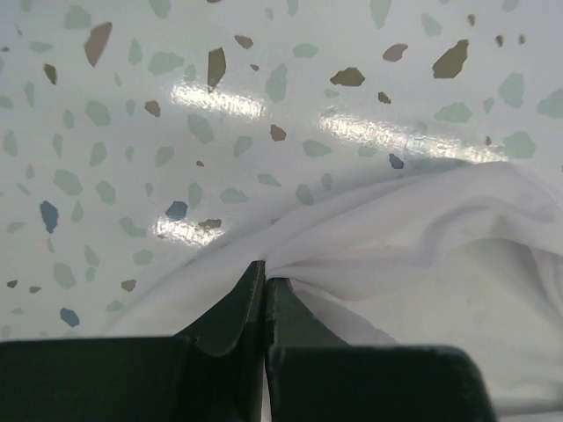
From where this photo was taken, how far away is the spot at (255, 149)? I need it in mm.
About 209 mm
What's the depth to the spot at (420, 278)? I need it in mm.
About 204 mm
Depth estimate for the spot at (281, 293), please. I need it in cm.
About 10.6 cm
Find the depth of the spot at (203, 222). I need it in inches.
About 8.7 in
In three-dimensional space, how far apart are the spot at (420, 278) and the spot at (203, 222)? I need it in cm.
About 13.8 cm
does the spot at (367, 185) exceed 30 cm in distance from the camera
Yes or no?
No
